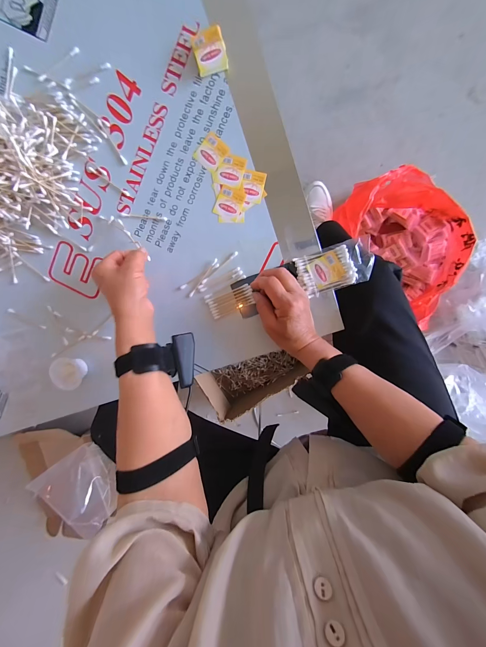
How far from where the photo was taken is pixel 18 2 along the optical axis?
376 millimetres

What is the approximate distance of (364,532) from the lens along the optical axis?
0.635 ft

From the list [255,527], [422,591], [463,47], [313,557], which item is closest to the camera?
[422,591]

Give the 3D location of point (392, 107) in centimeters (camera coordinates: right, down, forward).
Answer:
(42.5, -61.4, 74.3)

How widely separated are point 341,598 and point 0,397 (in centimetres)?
58.5

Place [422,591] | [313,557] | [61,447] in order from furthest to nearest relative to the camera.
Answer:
[61,447] → [313,557] → [422,591]

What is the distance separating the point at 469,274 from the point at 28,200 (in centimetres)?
96.4

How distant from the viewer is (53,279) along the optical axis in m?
0.436

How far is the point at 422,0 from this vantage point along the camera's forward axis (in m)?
0.720

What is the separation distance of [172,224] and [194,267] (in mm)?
73

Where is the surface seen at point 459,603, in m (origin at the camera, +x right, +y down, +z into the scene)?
(0.121, 0.157, 0.146)

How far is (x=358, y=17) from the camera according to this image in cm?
73.4

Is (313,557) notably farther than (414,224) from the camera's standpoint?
No

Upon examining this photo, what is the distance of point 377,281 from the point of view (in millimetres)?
379

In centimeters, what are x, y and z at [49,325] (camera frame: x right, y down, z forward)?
(-32.8, 0.4, 44.4)

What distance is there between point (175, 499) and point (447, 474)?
0.811 feet

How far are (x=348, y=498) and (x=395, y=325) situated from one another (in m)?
0.234

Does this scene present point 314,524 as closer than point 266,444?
Yes

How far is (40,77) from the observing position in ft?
1.269

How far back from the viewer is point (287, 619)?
16.4cm

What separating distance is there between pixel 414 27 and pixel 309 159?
1.425 feet

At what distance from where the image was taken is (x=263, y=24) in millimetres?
703
